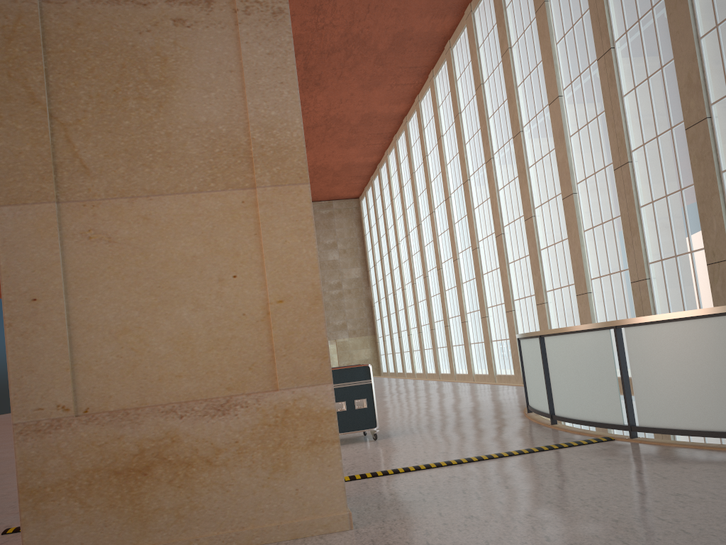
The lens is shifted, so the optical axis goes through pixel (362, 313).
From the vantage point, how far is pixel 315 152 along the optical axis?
47.2 metres

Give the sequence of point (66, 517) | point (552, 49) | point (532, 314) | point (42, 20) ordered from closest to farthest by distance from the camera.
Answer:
point (66, 517) → point (42, 20) → point (552, 49) → point (532, 314)

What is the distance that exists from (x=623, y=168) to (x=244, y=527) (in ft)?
55.2

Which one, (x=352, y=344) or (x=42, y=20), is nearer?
(x=42, y=20)

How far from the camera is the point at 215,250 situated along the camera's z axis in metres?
6.30

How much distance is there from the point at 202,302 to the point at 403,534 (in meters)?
2.96

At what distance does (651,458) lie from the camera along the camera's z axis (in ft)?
25.5

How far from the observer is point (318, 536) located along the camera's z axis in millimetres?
6132

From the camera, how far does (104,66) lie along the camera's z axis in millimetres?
6288

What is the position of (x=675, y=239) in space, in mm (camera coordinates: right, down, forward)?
(8510, -2019, 17096)

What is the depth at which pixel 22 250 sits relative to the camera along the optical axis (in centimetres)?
598

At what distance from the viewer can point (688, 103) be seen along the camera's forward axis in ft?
51.9

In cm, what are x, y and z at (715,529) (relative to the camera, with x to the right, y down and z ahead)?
(278, 170, 494)

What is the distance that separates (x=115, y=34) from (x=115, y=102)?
71 cm

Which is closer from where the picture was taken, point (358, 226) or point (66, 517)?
point (66, 517)

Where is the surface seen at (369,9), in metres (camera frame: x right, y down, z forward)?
(0.27, -13.85, 28.60)

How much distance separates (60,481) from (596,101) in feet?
63.8

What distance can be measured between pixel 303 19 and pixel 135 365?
2664 cm

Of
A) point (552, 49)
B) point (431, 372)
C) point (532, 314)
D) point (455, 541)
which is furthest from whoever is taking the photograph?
point (431, 372)

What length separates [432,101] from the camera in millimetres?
36136

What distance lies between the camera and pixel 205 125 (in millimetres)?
6396

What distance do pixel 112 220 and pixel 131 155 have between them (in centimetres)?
69

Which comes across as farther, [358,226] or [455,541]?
[358,226]
